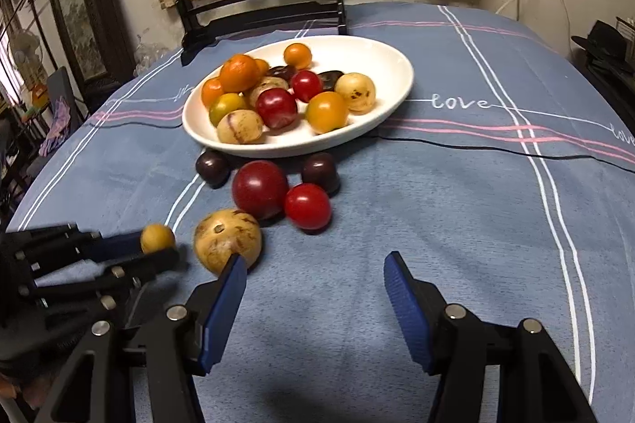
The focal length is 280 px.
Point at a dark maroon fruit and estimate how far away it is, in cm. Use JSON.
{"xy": [319, 170], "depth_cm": 19.1}
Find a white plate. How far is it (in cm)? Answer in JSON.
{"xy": [369, 57], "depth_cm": 32.2}
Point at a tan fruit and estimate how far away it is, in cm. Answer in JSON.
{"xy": [228, 231], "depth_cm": 16.0}
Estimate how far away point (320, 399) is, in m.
0.112
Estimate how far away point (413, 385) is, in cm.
11.0
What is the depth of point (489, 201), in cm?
17.5
